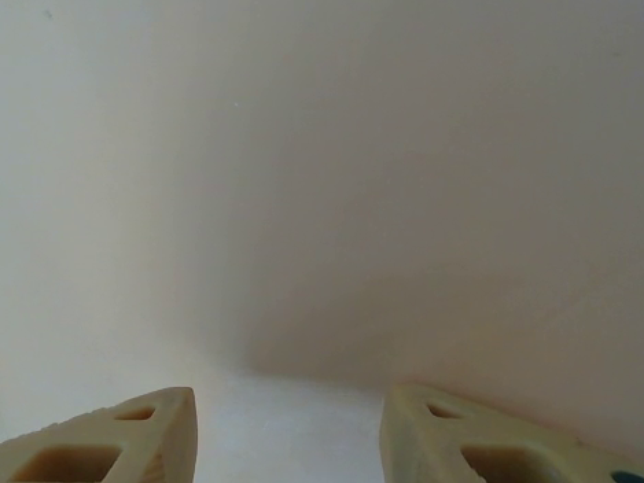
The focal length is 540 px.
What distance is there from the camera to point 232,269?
0.102m

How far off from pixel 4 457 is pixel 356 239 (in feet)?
0.192

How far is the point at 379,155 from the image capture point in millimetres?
86

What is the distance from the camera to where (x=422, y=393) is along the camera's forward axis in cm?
8.9

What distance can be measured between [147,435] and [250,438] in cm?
4.0

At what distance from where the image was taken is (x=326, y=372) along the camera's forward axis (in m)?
0.099

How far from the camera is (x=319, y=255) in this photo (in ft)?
0.309

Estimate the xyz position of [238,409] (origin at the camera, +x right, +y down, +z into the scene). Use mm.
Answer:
(-17, 34, 109)

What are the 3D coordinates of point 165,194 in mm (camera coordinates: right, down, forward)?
(-31, -9, 105)

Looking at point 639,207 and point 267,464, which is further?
point 267,464

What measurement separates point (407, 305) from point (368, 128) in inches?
1.15

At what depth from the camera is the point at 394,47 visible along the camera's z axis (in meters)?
0.081

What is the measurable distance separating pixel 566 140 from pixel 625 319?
0.026 m

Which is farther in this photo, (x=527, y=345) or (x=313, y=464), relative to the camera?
(x=313, y=464)

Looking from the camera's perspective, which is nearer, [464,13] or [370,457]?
[464,13]

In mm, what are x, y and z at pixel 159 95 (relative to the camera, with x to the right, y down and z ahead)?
(-31, -28, 101)

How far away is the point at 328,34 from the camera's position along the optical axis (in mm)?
85

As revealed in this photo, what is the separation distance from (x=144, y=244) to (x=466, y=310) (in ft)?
0.212

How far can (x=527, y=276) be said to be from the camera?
0.265 ft

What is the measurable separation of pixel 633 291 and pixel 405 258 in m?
0.032

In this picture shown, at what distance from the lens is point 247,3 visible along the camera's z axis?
3.51 inches
